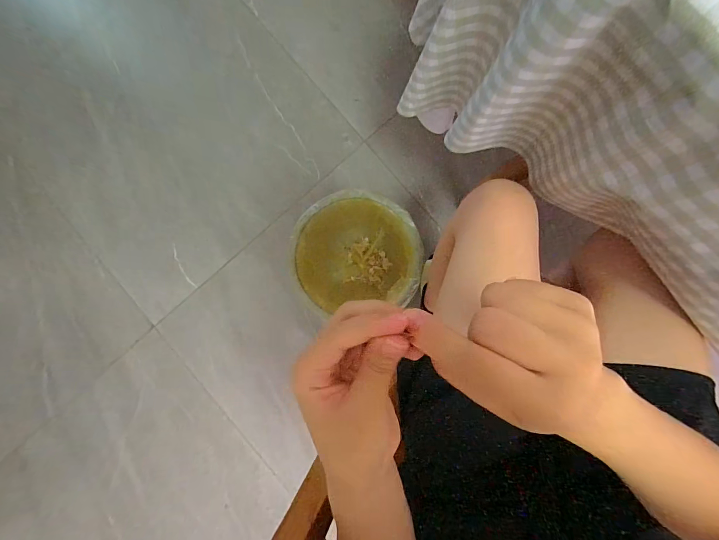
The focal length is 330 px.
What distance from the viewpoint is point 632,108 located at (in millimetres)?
253

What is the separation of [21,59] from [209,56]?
1.836 feet

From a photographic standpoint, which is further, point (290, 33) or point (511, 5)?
point (290, 33)

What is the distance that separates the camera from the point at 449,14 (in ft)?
1.112

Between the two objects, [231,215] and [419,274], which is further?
[231,215]

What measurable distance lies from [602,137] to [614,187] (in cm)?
4.9

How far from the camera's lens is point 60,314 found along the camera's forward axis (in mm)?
1055

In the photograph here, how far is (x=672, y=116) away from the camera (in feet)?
0.751

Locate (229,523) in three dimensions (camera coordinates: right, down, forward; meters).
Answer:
(-0.369, 0.719, 0.927)

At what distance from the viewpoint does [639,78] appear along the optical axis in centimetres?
23.4

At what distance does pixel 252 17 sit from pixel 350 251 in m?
0.734

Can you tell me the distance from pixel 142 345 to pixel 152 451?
0.317 meters

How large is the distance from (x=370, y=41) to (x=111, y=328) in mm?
1151

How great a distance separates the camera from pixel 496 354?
0.146 m

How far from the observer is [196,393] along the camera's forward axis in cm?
97.1

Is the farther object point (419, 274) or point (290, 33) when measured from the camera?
point (290, 33)

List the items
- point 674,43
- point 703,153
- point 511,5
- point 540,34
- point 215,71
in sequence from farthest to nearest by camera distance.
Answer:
point 215,71 > point 511,5 > point 540,34 > point 703,153 > point 674,43

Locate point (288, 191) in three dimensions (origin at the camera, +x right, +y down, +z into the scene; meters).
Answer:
(-0.207, -0.229, 0.953)

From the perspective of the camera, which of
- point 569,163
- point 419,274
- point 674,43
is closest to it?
point 674,43

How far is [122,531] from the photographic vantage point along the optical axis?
39.57 inches

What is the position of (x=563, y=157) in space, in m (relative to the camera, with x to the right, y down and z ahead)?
(0.227, -0.125, 0.363)

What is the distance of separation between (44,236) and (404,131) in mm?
1137

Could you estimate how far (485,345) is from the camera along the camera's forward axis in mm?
148
